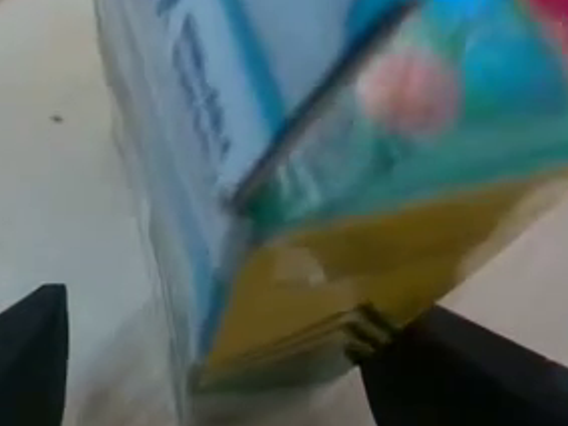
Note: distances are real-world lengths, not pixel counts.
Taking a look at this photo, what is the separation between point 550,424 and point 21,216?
11.6 cm

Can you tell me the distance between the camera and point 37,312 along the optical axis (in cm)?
8.6

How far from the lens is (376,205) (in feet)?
0.173

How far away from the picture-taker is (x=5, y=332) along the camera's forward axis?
7.9cm

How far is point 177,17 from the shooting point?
2.40 inches

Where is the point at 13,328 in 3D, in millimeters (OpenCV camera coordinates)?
(-35, 15, 80)

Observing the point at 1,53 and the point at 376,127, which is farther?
the point at 1,53

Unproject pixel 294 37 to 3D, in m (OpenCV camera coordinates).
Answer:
(0.001, -0.014, 0.053)

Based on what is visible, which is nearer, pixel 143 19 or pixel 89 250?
pixel 143 19

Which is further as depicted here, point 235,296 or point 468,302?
point 468,302

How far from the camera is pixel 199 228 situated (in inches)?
2.61

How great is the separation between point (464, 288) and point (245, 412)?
0.058 meters

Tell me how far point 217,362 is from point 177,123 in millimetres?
35

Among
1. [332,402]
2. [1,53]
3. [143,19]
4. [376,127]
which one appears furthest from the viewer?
[1,53]

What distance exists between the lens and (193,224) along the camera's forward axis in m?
0.068

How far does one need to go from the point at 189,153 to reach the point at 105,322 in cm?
8.4

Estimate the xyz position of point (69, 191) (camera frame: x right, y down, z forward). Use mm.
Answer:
(-51, -5, 149)

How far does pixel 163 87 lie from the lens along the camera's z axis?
0.069 meters

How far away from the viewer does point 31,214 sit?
0.145m

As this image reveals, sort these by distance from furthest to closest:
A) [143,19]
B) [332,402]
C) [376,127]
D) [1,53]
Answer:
[1,53] → [332,402] → [143,19] → [376,127]

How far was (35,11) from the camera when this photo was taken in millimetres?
170
